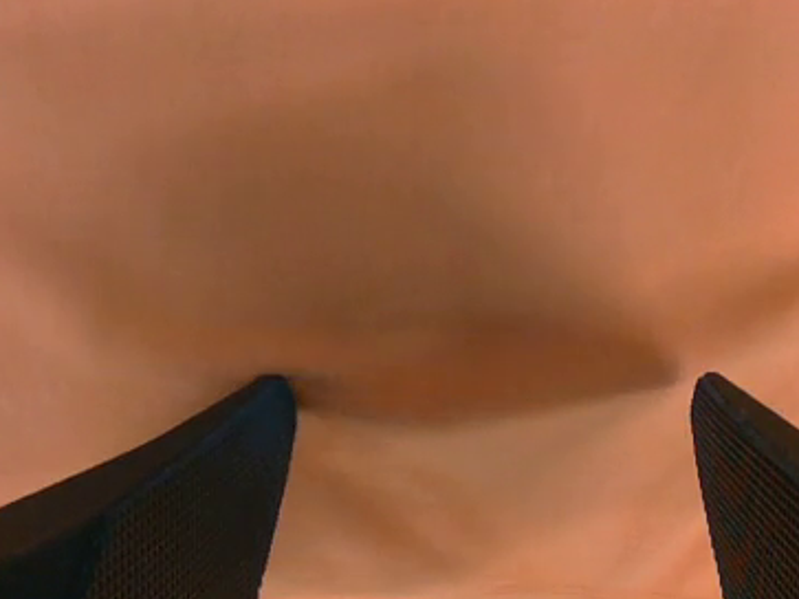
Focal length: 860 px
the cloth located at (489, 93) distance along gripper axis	2.4 cm
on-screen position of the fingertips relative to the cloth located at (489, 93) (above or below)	below
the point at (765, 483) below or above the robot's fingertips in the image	below
